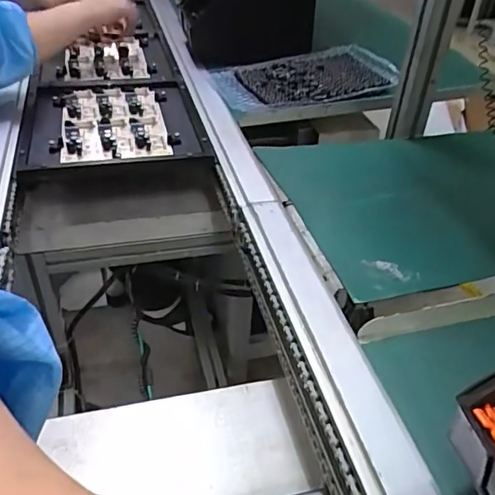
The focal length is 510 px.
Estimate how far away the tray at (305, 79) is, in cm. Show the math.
Edges: (219, 88), (390, 61)
True size: about 29.5 cm
Apparent size = sqrt((390 - 219)^2 + (88 - 61)^2) = 173 px
Depth = focal length * true size / apparent size = 510 * 29.5 / 173 = 87.0 cm
